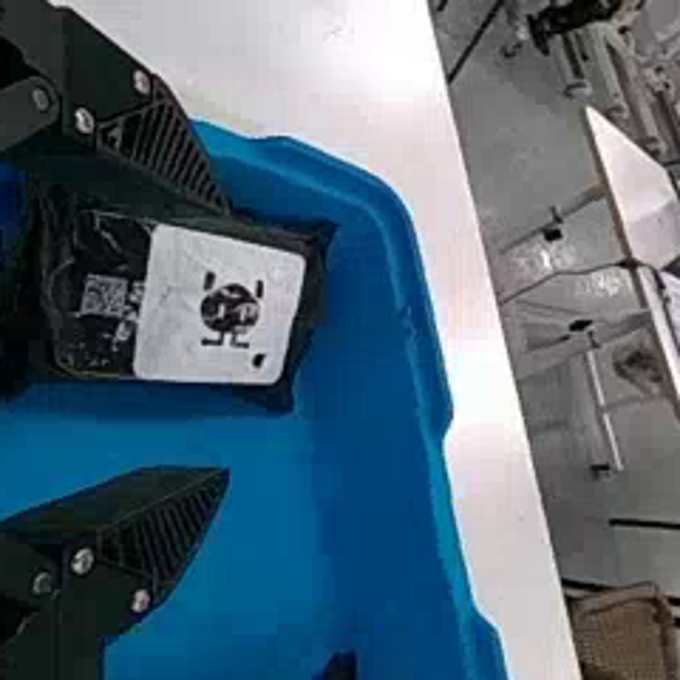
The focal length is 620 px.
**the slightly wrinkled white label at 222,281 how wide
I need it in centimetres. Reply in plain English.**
roughly 5.9 cm

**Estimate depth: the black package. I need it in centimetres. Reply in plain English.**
It's roughly 21.2 cm from the lens.

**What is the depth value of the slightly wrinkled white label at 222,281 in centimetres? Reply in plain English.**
I'd say 23.4 cm.

